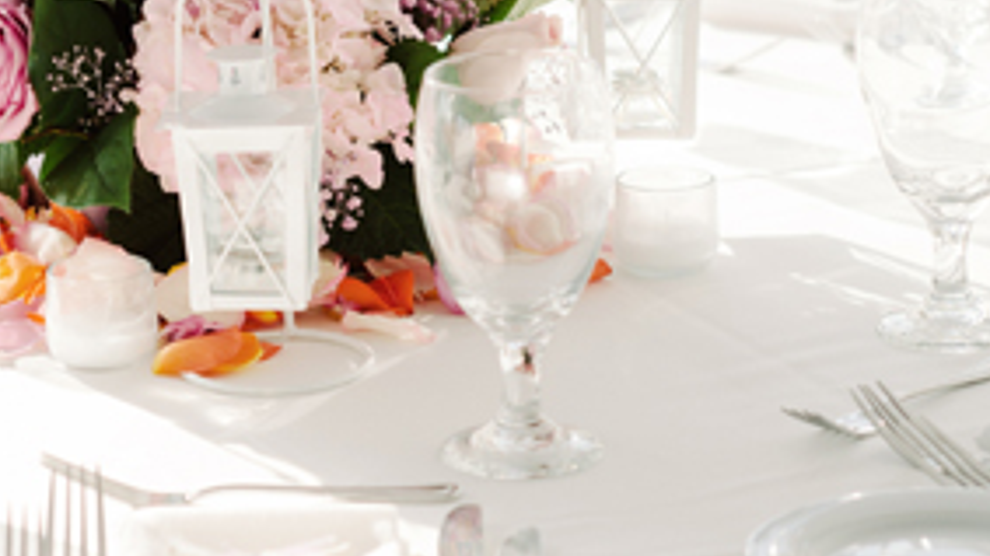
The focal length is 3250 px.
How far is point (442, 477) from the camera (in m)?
1.381
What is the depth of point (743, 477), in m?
1.363
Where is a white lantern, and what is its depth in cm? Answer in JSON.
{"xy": [250, 152], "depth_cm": 147.8}
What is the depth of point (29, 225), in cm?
164.3
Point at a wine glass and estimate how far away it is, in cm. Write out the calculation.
Pixel: (515, 229)
Edges: (512, 50), (522, 477)
Size in the image = sqrt((522 - 512)**2 + (477 - 50)**2) = 427 px
True size ~ 17.8 cm
Depth = focal length * true size / size in the image = 3250 * 17.8 / 427 = 135.5 cm
